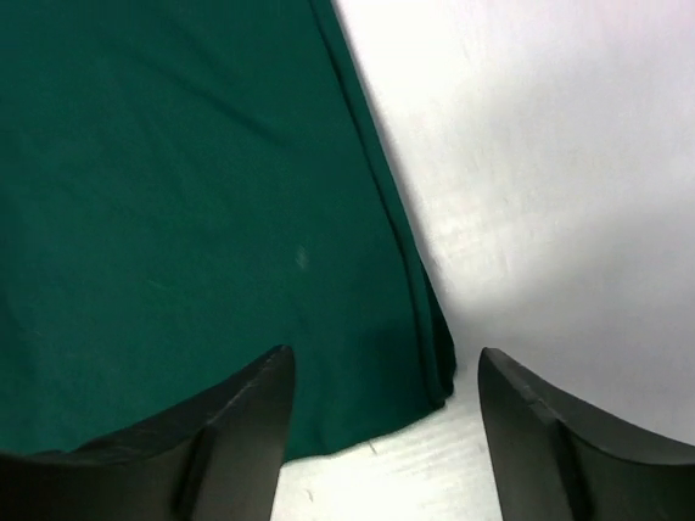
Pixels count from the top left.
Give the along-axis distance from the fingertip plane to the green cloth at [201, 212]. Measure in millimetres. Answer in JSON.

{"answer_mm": 77}

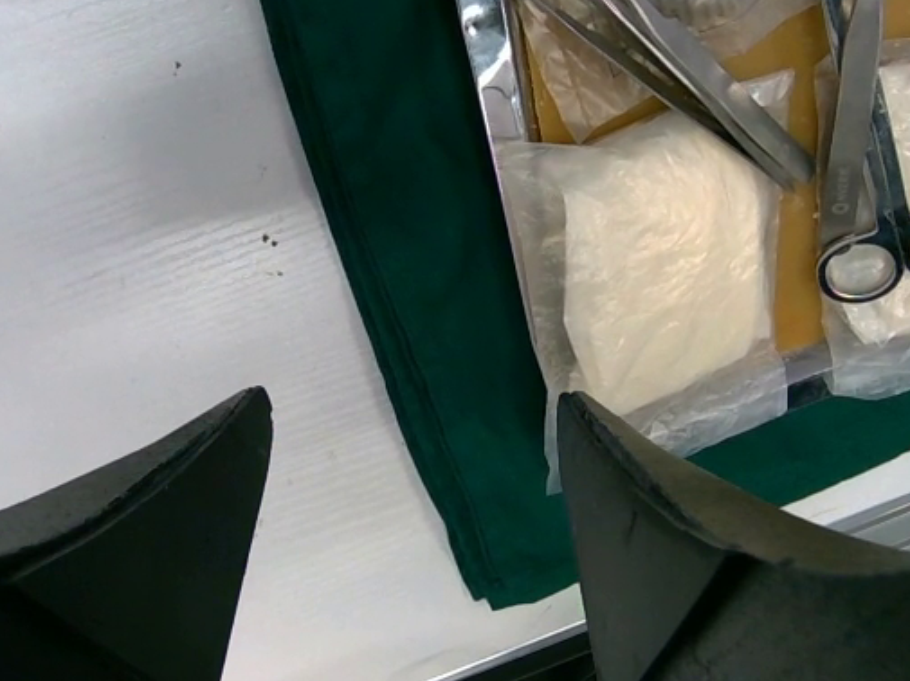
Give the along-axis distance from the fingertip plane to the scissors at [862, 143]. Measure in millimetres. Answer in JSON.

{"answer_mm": 98}

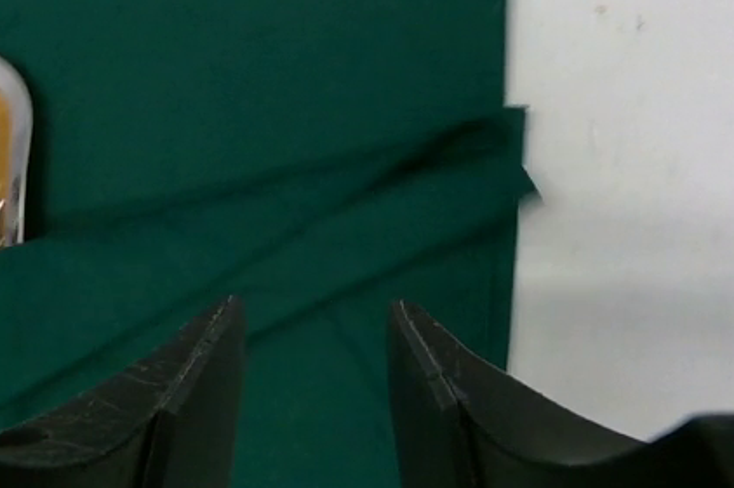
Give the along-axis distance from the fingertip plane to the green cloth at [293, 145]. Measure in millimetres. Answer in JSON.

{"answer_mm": 140}

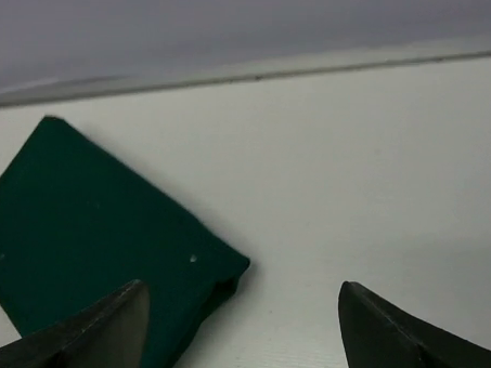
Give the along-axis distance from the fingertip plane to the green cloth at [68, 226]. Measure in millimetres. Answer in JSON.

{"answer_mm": 192}

